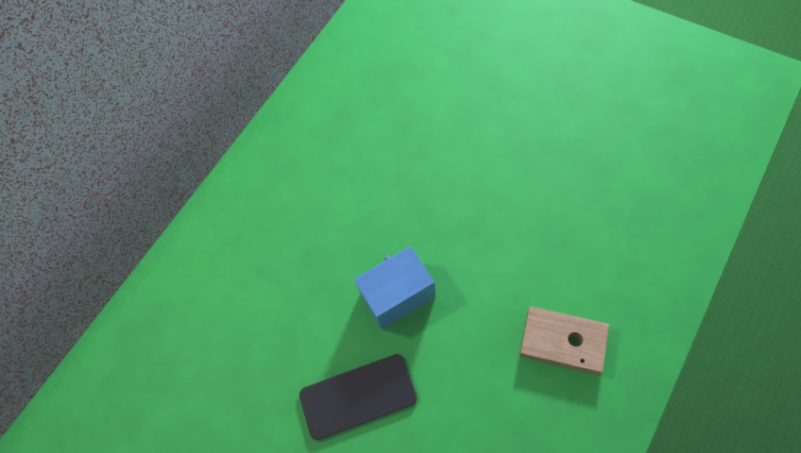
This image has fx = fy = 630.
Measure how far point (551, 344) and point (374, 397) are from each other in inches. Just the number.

9.7

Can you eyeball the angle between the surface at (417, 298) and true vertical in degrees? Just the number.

1

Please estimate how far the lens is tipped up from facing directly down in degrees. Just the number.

25

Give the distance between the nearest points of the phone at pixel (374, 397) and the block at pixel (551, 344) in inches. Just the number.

5.9

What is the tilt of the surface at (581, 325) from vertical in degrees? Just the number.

90

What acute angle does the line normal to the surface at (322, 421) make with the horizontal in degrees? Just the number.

90

